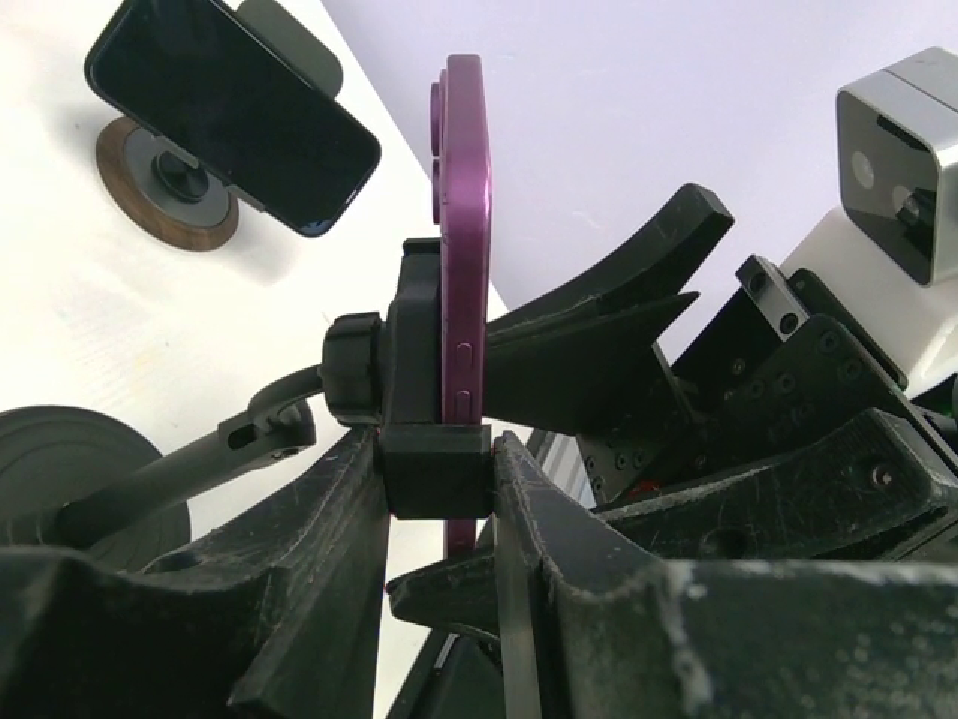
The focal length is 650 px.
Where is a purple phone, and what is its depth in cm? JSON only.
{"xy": [458, 105], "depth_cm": 12.6}
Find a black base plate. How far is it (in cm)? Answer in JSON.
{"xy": [35, 456], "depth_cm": 27.0}
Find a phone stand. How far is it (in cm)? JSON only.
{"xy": [175, 201], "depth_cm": 39.3}
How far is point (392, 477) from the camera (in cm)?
13.4
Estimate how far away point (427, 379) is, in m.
0.137
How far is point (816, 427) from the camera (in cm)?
16.0
